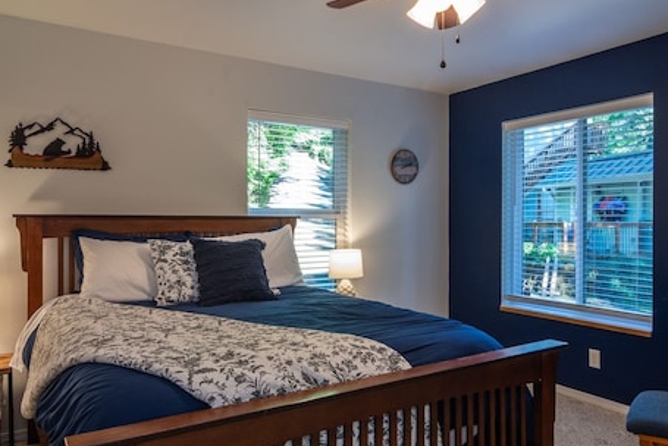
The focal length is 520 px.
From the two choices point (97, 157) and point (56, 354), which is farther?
point (97, 157)

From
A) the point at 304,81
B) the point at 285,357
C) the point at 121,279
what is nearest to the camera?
the point at 285,357

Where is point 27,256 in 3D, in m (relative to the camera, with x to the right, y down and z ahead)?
(-1.68, 0.19, 2.90)

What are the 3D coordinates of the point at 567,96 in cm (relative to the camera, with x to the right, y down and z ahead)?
(165, -89, 368)

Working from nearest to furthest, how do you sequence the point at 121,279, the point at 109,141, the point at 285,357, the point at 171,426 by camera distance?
the point at 171,426
the point at 285,357
the point at 121,279
the point at 109,141

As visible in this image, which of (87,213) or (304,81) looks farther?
(304,81)

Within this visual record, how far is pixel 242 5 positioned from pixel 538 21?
162 cm

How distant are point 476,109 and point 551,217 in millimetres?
1147

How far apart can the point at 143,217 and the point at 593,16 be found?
2851mm

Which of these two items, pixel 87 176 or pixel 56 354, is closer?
pixel 56 354

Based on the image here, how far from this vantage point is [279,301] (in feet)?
9.04

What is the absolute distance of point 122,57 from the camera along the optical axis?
331cm

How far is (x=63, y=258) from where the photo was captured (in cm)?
305

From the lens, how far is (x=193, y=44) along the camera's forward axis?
3450 millimetres

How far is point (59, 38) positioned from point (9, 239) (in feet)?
3.90

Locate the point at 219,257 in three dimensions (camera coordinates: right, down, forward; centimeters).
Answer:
(-62, 19, 286)

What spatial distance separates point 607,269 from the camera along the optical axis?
3.48m

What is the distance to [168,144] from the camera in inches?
136

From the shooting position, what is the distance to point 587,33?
3126 mm

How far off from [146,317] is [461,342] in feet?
4.27

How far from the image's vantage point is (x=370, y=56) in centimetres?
363

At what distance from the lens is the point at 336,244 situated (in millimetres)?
4172

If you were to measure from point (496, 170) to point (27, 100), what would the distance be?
3284 mm
